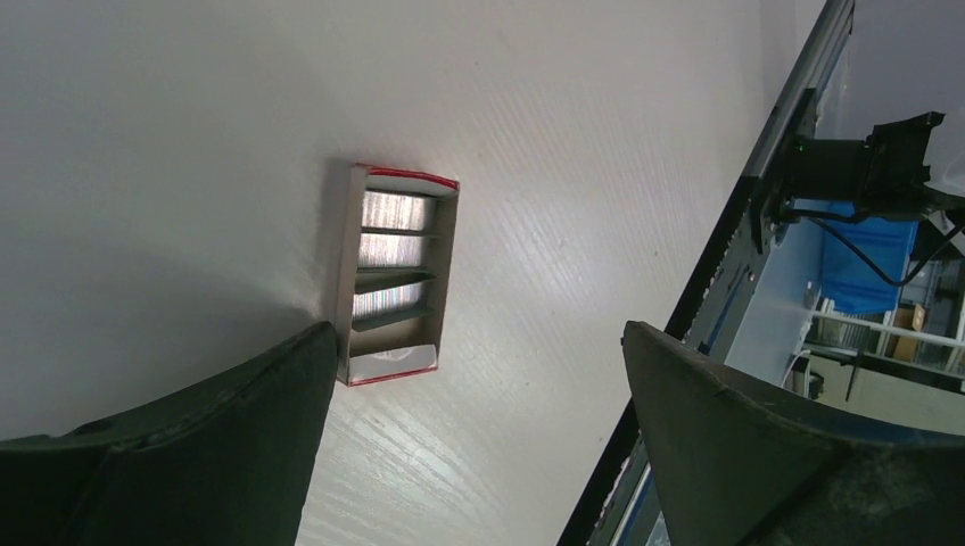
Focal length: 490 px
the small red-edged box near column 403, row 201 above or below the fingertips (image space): above
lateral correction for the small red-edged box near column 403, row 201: left
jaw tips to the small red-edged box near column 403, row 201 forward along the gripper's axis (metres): 0.040
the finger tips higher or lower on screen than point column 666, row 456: higher
